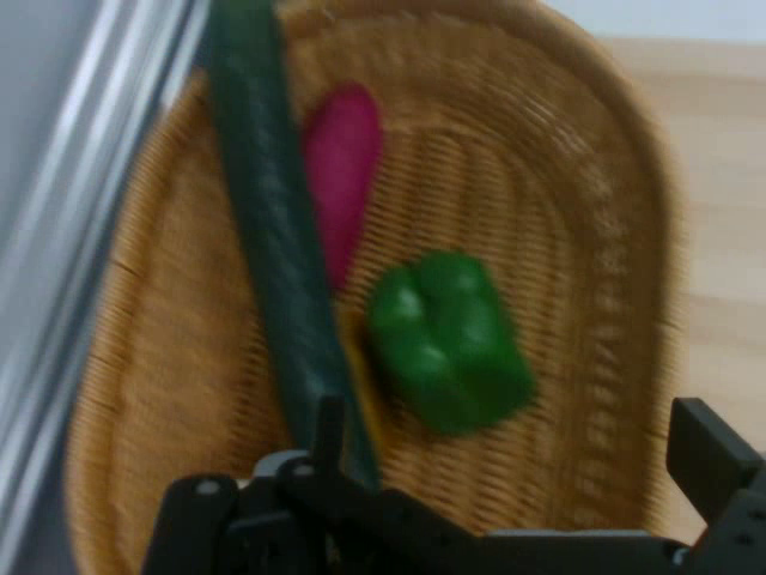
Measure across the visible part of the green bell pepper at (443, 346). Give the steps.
Actual size: about 8.7 cm
Edge pixels: (407, 264), (480, 428)
Apparent size = sqrt((480 - 407)^2 + (428 - 264)^2) = 180 px
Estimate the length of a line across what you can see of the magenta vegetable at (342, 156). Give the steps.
Actual size: about 10.8 cm
Edge pixels: (342, 85), (342, 288)
Apparent size = 288 - 85 = 203 px
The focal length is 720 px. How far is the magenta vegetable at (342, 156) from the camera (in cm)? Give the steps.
Depth = focal length * actual size / apparent size = 720 * 10.8 / 203 = 38.3 cm
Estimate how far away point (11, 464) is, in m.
0.503
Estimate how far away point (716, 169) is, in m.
0.378
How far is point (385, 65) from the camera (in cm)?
40.0
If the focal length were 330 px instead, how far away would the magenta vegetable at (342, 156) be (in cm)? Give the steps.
Depth = focal length * actual size / apparent size = 330 * 10.8 / 203 = 17.6 cm
